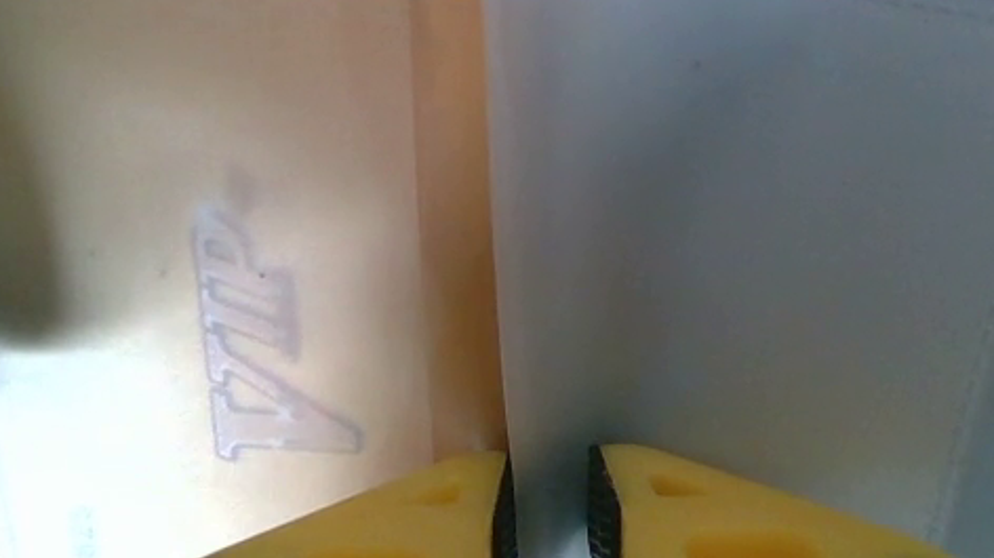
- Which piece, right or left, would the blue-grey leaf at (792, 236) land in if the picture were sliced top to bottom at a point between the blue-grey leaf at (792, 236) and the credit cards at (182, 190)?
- right
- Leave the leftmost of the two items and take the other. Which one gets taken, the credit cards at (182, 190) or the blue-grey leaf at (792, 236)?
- the blue-grey leaf
